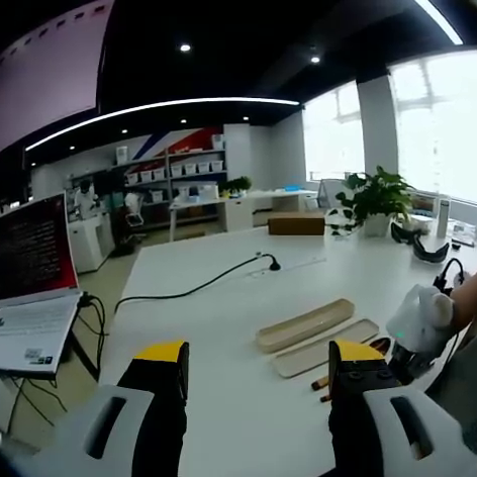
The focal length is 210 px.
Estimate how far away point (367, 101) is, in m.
2.606
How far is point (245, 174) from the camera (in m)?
5.867
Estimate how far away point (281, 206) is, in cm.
419.9
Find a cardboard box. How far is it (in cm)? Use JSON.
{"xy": [284, 222], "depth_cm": 112.9}
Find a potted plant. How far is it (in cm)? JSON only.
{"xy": [380, 197], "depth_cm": 96.4}
